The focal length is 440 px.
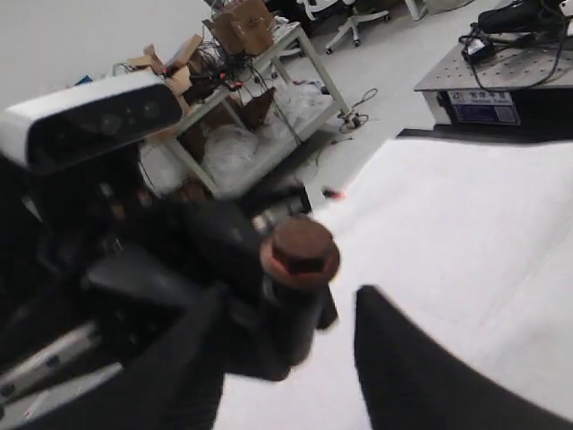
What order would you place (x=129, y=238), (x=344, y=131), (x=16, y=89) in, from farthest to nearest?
(x=16, y=89)
(x=344, y=131)
(x=129, y=238)

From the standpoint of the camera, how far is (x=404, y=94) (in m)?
2.584

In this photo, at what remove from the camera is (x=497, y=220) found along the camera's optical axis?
1.828 ft

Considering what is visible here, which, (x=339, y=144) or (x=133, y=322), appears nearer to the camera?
(x=133, y=322)

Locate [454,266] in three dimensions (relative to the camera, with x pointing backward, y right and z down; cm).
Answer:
(-54.0, 20.2, 8.8)

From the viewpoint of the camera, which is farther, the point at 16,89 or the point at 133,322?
the point at 16,89

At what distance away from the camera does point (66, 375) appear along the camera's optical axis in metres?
0.158

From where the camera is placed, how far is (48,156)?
0.583 feet

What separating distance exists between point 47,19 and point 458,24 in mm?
3012

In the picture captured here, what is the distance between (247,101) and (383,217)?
237.4 centimetres

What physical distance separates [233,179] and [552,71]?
6.704ft

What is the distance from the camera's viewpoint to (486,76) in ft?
2.403

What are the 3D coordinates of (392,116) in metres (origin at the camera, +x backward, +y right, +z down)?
(-2.460, 0.574, -0.447)

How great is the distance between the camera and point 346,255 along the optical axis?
0.660m

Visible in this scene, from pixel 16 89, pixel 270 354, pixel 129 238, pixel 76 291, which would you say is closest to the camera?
pixel 270 354

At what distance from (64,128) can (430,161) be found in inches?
25.06

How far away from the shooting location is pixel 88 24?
136.61 inches

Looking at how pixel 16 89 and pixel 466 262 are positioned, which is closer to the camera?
pixel 466 262

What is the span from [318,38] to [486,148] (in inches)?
155.37

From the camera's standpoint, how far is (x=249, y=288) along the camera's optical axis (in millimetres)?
152

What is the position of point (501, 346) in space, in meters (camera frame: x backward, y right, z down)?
(-0.435, 0.209, 0.149)

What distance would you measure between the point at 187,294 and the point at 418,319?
0.429 metres

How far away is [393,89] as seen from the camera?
2.708m
